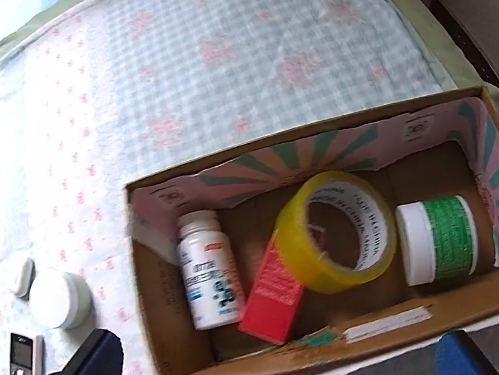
Which is the shorter object by length in real life, the box at (389, 146) or the yellow tape roll?
(A) the yellow tape roll
(B) the box
(A) the yellow tape roll
is the box at (389, 146) left or right of the white vitamin bottle in this picture?
(A) right
(B) left
(A) right
Which way across the photo must the white lid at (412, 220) be dragged so that it reaches the white vitamin bottle? Pick right or left.
(A) right
(B) left
(B) left
So the gripper opens to 8.8 cm. Is the white vitamin bottle too wide for it?
(A) No
(B) Yes
(A) No
Someone wants to drag the yellow tape roll to the white vitamin bottle. Do they drag it right or left in the picture?
(A) left
(B) right
(A) left
To get to the white lid, what vertical direction in the photo does the box at (389, 146) need to move in?
(A) down
(B) up
(A) down
Which vertical direction in the image is the white vitamin bottle from the yellow tape roll? Pick up or down.
(A) up
(B) down
(B) down
